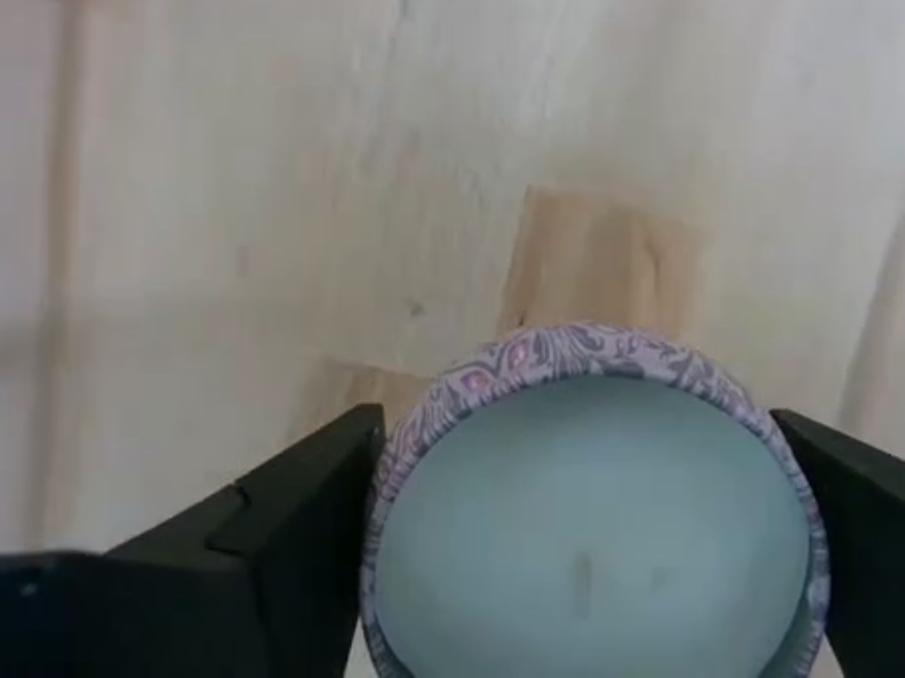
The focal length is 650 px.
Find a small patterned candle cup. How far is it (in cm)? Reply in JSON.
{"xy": [596, 545], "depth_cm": 8.6}
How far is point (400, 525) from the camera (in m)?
0.082
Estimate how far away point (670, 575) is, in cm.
8.7
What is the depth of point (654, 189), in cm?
14.5
